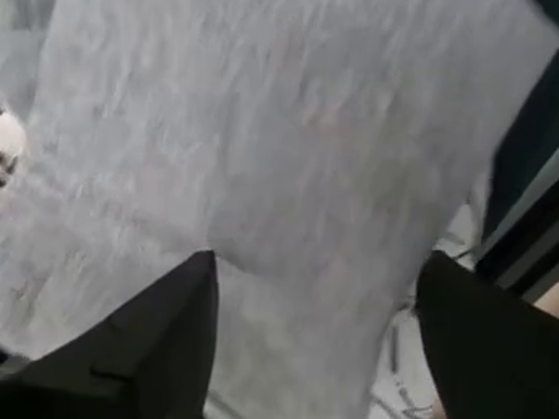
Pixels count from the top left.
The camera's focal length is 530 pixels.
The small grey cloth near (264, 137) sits 119mm from the camera.
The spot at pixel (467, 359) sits 86mm from the camera.
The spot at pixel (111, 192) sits 129mm from the camera.
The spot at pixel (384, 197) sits 118mm from the camera.
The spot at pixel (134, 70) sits 124mm from the camera.
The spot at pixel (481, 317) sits 81mm from the camera.
